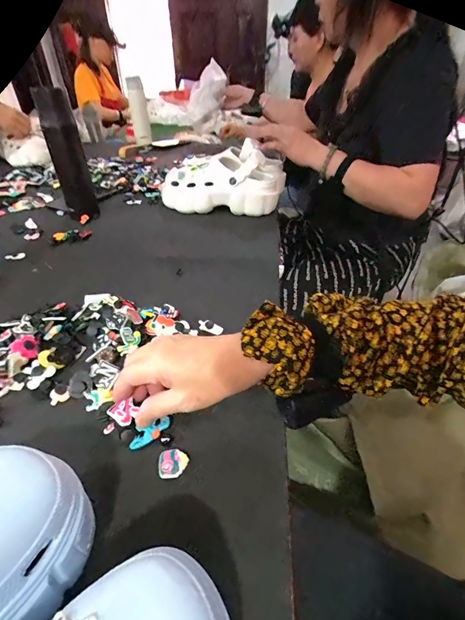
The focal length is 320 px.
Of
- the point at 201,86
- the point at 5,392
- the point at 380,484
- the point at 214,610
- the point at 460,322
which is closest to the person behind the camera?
the point at 214,610

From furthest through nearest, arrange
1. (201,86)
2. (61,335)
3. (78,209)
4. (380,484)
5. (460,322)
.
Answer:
(201,86), (78,209), (380,484), (61,335), (460,322)

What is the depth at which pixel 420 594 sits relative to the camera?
1.178 ft

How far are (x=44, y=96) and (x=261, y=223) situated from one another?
46.1 centimetres

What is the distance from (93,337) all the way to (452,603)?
504mm

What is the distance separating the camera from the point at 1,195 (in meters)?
0.838

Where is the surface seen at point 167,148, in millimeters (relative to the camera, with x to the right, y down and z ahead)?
(-263, -653, 1292)

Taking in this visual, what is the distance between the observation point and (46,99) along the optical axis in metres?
0.573

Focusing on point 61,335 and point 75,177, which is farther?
point 75,177

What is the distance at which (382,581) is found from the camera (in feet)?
1.226

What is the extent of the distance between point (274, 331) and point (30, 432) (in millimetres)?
251

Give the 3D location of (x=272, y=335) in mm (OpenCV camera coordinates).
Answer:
(34, 22, 274)

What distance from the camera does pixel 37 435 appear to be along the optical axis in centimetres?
30.3

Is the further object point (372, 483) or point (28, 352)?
point (372, 483)

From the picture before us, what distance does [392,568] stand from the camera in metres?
0.381

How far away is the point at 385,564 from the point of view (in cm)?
38.4

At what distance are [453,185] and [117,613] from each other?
2.391 m

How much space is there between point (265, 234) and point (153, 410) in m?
0.481

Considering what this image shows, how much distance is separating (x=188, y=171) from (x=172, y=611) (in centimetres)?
74.1

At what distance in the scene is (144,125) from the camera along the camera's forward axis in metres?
1.308

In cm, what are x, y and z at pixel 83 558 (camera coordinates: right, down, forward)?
(-9.3, 15.6, 20.0)

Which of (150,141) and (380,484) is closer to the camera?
(380,484)

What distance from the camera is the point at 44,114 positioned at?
1.932ft
